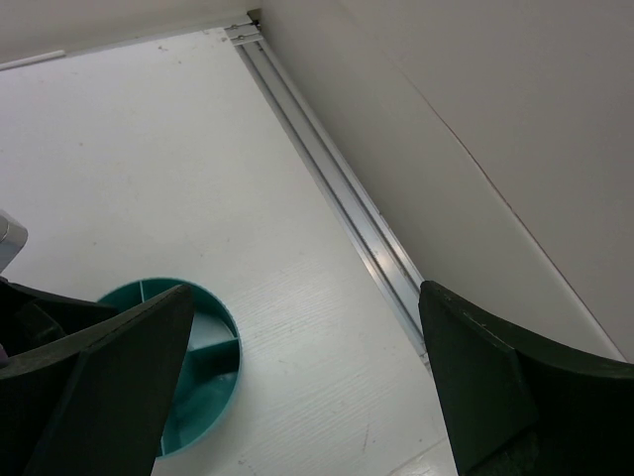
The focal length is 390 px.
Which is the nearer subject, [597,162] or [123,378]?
[123,378]

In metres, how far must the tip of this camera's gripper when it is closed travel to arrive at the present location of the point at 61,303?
0.196

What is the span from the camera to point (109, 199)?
0.486 meters

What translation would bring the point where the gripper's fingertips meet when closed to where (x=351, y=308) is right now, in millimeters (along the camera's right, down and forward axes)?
(43, 61, 316)

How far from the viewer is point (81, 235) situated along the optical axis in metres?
0.460

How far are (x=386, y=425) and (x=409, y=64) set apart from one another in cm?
38.7

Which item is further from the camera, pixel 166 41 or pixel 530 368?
pixel 166 41

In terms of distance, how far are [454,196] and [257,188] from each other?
24.9 centimetres

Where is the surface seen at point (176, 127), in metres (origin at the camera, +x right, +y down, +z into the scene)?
(-0.201, -0.160, 0.550)

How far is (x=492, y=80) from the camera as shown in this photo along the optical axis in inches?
13.43

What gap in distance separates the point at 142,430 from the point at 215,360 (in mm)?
278

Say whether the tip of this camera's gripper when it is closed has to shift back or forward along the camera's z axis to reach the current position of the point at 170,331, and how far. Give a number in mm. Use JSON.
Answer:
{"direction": "back", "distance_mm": 23}

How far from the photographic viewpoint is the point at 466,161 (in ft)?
1.319

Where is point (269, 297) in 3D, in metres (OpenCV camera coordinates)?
(-0.057, 0.067, 0.457)

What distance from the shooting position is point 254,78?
2.061 ft

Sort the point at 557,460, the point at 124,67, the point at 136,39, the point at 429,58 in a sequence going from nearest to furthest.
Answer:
1. the point at 557,460
2. the point at 429,58
3. the point at 124,67
4. the point at 136,39

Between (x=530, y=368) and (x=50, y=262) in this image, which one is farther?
(x=50, y=262)

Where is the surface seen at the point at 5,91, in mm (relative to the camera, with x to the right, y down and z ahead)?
(-435, -207, 538)

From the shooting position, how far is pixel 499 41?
32.3cm

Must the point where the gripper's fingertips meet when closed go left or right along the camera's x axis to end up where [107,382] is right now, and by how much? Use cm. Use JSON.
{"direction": "left", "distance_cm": 4.3}

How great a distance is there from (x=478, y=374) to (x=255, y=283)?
0.387m

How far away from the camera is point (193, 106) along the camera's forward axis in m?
0.572

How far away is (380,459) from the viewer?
39.6 centimetres

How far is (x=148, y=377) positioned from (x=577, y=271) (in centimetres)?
35.5

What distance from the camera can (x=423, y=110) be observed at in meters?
0.429

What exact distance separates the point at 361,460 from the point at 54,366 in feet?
1.270

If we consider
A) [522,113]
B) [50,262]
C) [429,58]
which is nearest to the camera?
[522,113]
